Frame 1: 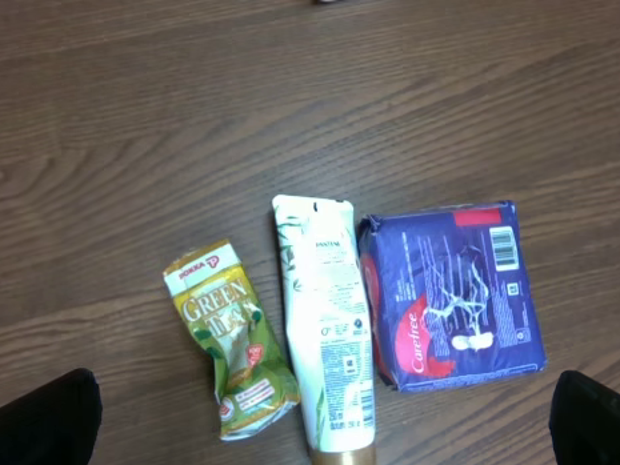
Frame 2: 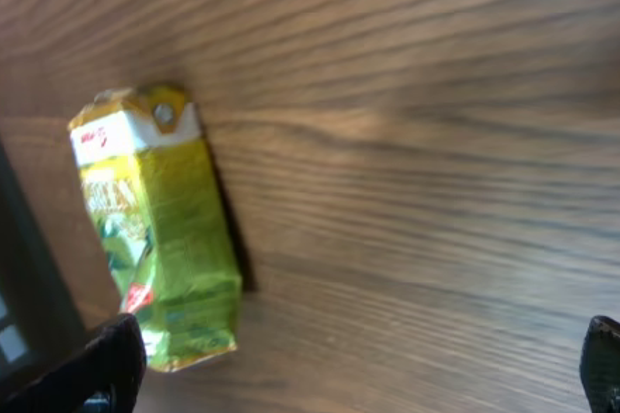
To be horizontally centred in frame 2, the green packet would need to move right.
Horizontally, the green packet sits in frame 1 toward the left.
